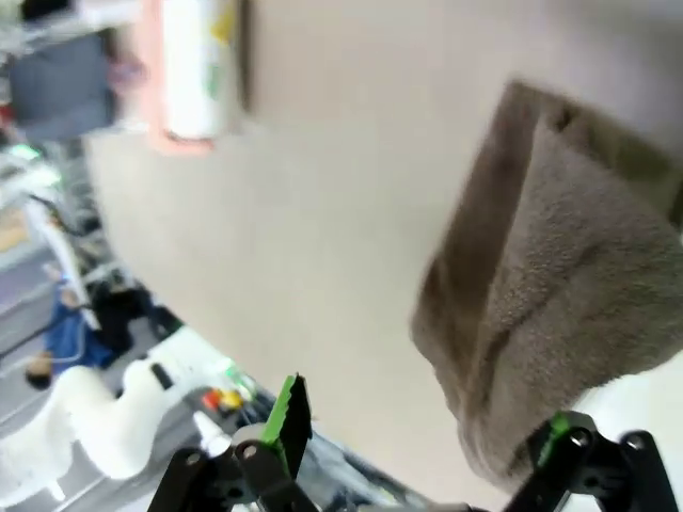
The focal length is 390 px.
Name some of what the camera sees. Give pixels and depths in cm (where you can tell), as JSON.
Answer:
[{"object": "table", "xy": [321, 213], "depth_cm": 26.7}, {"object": "cloth", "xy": [566, 289]}]

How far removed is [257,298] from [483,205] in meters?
0.255

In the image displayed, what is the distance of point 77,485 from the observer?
7.279 feet

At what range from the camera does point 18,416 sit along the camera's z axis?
253.0 cm

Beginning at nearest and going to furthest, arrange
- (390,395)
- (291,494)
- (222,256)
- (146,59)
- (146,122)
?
(291,494), (146,59), (146,122), (390,395), (222,256)

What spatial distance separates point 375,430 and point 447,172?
265 millimetres

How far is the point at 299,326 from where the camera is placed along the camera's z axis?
1.156ft

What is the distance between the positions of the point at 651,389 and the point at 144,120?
1.209 feet

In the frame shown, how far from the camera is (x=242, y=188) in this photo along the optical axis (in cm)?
31.1

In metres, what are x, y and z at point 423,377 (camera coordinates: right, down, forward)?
(0.065, 0.081, 0.276)

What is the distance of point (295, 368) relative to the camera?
397 mm

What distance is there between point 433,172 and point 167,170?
0.304m

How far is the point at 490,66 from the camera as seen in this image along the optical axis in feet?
0.501

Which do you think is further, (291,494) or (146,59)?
(146,59)

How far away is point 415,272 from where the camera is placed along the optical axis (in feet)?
0.778

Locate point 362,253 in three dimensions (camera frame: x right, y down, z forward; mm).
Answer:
(18, -10, 258)

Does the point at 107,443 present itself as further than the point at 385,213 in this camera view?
Yes

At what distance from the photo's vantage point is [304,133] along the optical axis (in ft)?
0.798
